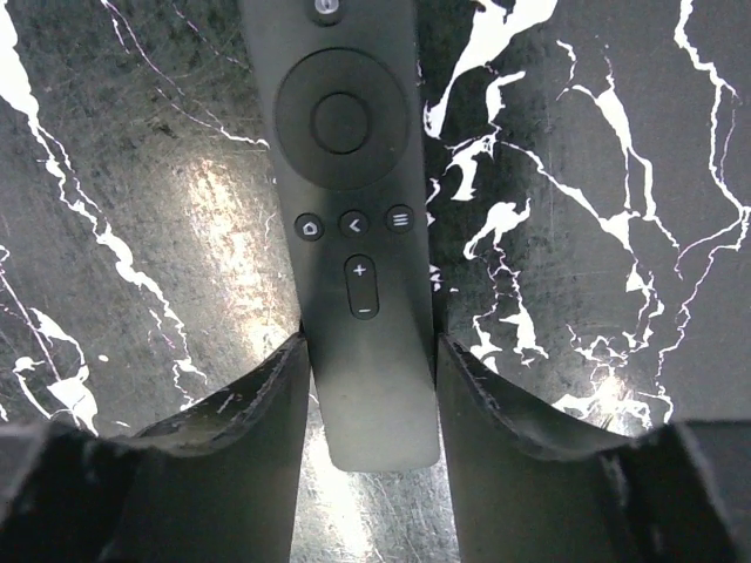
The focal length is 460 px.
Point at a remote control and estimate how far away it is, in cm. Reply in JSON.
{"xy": [335, 61], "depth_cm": 10.3}
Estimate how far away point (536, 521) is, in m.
0.061
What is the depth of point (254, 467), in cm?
7.9
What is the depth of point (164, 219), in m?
0.134
